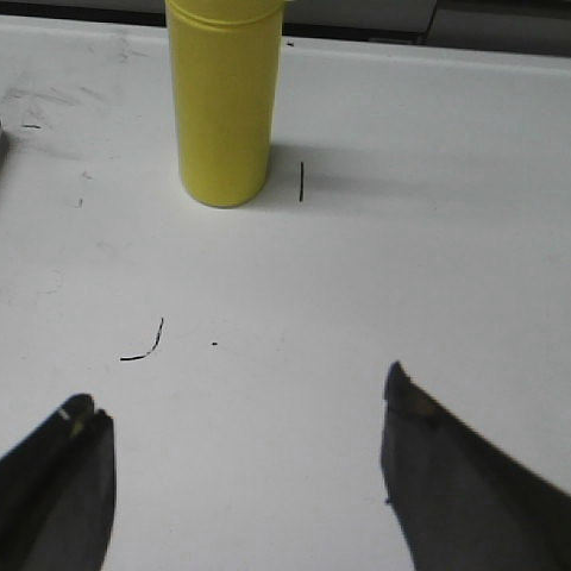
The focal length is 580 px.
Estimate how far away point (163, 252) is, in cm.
39.0
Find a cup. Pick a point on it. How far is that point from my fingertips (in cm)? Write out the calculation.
Where the fingertips would meet: at (248, 432), depth ≈ 11.7 cm
Cup: at (225, 41), depth ≈ 28.7 cm
Ahead = object depth − fingertip depth = 28.7 − 11.7 = 17.0 cm
Right of the fingertips ≈ -0.7 cm
Down from the fingertips ≈ -14.4 cm
Straight-line distance = √(ahead² + right² + down²) = √(17.0² + (-0.7)² + (-14.4)²) = 22.3 cm
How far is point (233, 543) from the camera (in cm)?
29.6
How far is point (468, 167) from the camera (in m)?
0.441
